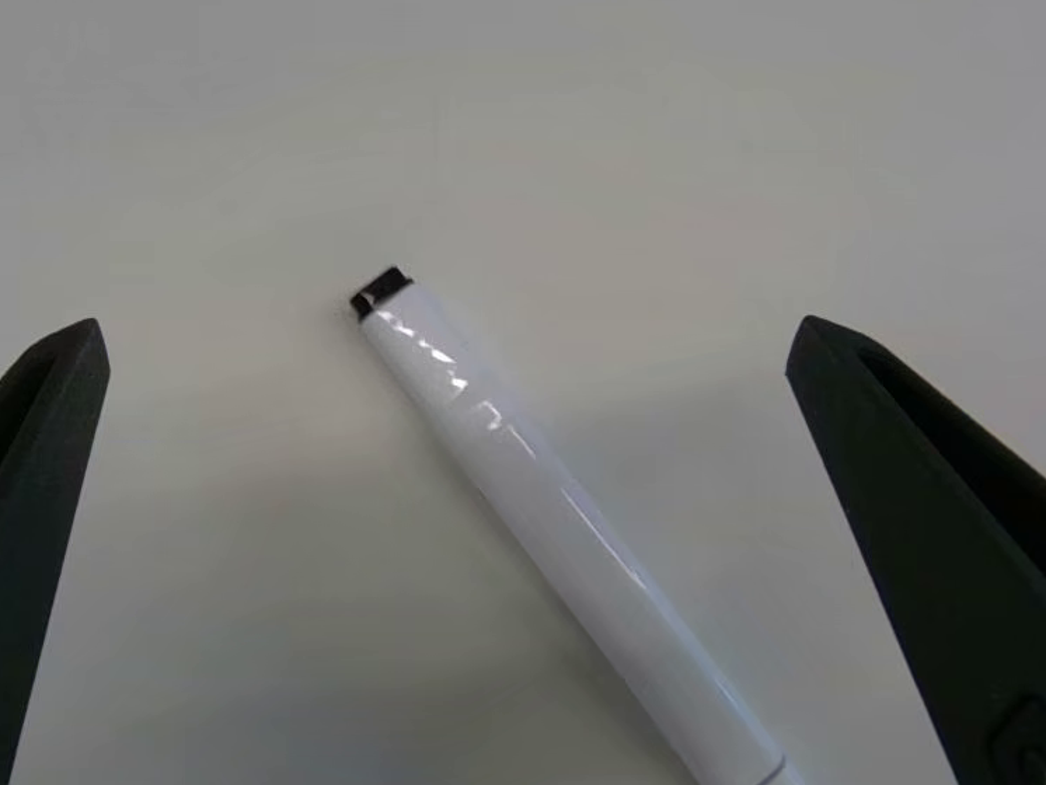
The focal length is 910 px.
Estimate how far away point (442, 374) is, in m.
0.172
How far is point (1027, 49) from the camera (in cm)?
18.6
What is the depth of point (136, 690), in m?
0.177
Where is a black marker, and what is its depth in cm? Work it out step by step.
Location: (575, 558)
Edges: (563, 602), (628, 553)
Span in the image = √((628 − 563)² + (602 − 553)²) = 81 px
Actual span ≈ 1.5 cm
Distance from the camera = focal length × actual span ÷ span in the image = 910 × 1.5 ÷ 81 = 16.9 cm
